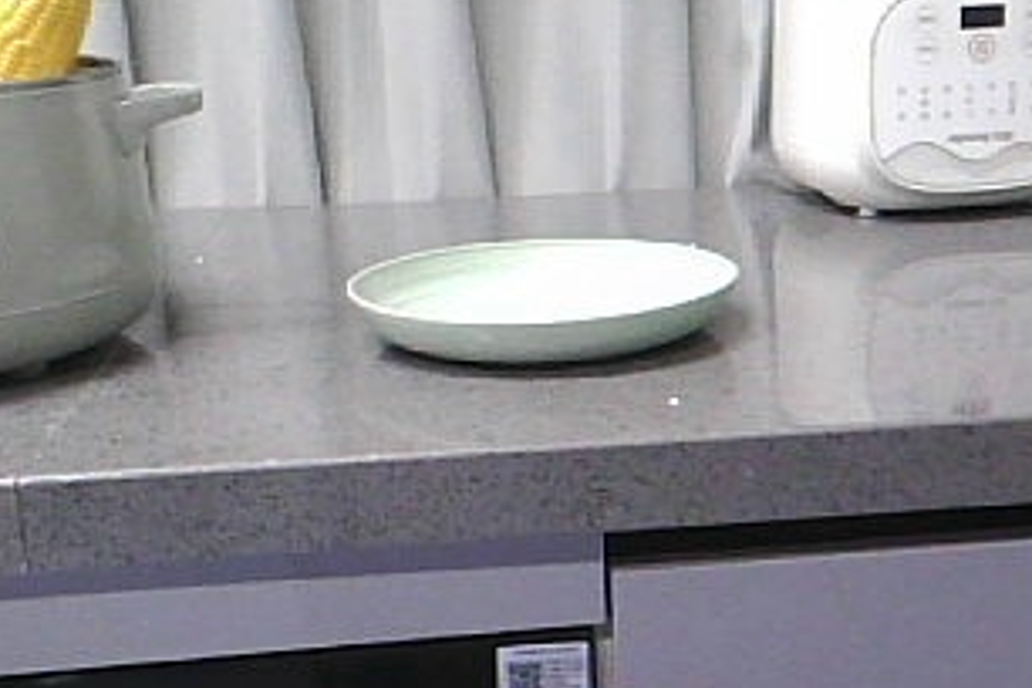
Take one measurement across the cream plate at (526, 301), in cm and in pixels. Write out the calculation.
True size ≈ 18.1 cm
Opposite edges: (359, 309), (727, 292)
Size in pixels = √((727 − 359)² + (309 − 292)²) = 368 px
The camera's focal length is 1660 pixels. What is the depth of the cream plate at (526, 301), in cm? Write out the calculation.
Depth = focal length × true size / size in pixels = 1660 × 18.1 / 368 = 81.6 cm
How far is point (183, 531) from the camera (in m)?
0.674
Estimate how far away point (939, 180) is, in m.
1.095
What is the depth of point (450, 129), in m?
1.280
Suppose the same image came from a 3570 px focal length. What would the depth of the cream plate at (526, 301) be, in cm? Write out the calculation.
Depth = focal length × true size / size in pixels = 3570 × 18.1 / 368 = 175.6 cm
